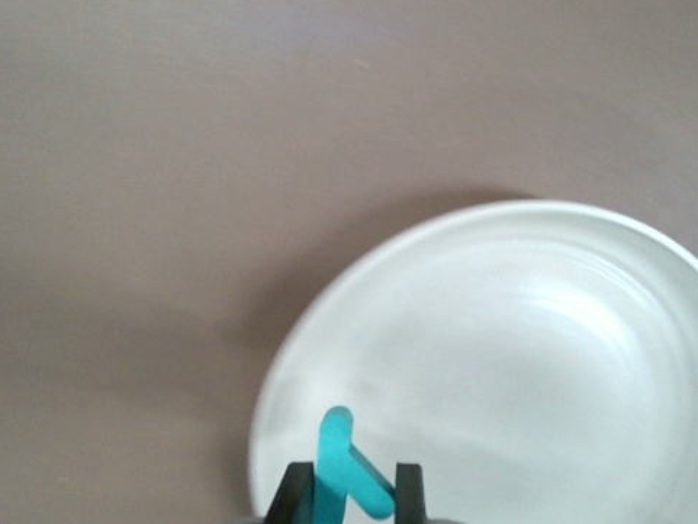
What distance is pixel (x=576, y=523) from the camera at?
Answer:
That's 23.2 cm.
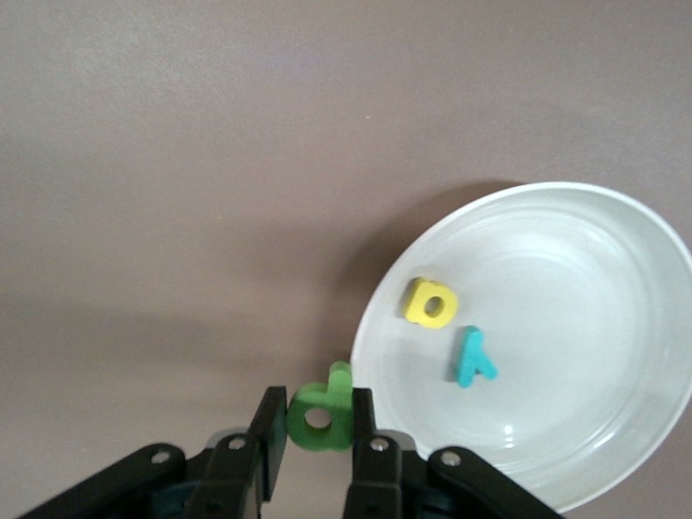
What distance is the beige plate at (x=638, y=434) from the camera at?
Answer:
That's 24.7 cm.
